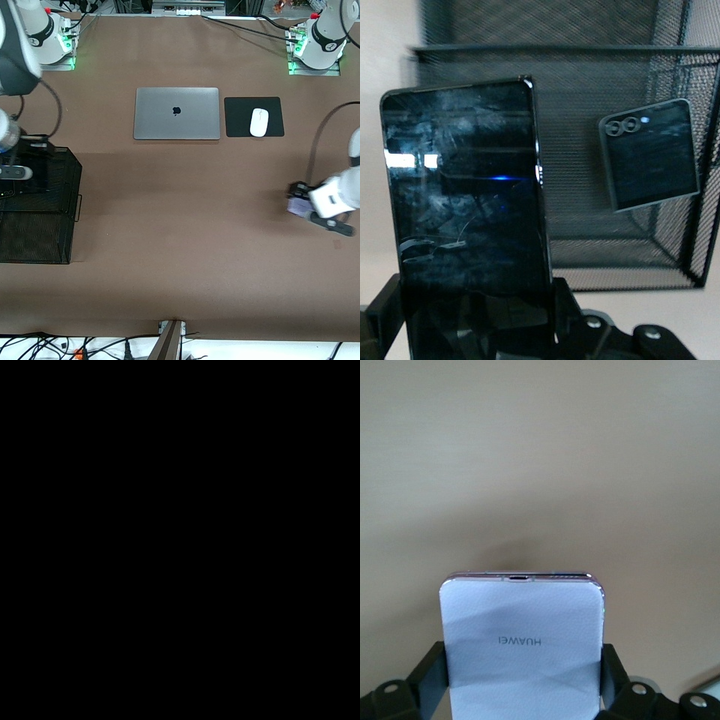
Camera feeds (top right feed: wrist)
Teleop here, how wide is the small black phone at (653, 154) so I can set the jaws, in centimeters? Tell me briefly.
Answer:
The width of the small black phone at (653, 154) is 7.2cm.
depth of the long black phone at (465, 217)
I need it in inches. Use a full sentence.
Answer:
In this image, the depth of the long black phone at (465, 217) is roughly 5.6in.
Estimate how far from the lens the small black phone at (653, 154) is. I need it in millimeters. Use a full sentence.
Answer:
The camera is separated from the small black phone at (653, 154) by 235mm.
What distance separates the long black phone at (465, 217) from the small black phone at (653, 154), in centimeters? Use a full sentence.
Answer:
The distance from the long black phone at (465, 217) to the small black phone at (653, 154) is 17.3cm.
